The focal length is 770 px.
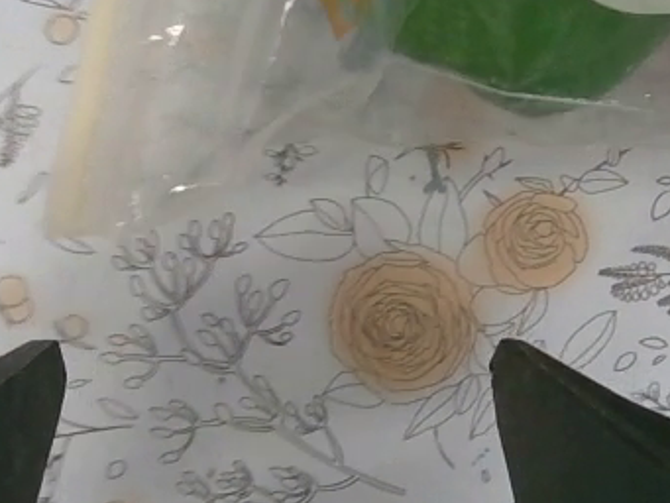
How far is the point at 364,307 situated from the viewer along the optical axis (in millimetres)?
208

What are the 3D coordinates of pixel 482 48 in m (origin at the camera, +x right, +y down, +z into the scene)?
(0.022, -0.031, 0.119)

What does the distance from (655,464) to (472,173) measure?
12.5 cm

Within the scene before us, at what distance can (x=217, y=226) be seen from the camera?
20.7cm

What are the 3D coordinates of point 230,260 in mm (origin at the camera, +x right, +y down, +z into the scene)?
(-28, 2, 207)

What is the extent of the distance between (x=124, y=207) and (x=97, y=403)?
55 mm

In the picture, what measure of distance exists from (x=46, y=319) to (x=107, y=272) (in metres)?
0.022

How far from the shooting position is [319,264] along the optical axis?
207mm

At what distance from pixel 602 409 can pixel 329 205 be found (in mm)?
111

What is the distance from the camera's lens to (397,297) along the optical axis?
0.207 metres

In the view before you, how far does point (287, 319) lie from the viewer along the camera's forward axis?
20.8cm

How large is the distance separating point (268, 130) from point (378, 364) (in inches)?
2.72

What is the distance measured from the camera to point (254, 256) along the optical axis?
8.16 inches

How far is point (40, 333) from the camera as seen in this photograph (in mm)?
209

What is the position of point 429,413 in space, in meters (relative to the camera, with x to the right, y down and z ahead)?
(0.025, 0.044, 0.209)

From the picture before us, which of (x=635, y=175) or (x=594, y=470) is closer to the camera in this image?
(x=594, y=470)

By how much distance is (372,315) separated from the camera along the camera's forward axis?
0.208 metres

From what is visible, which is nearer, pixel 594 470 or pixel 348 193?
pixel 594 470

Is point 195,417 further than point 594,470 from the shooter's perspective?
Yes

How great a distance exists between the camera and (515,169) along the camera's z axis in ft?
0.674

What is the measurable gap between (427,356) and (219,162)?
0.076 metres
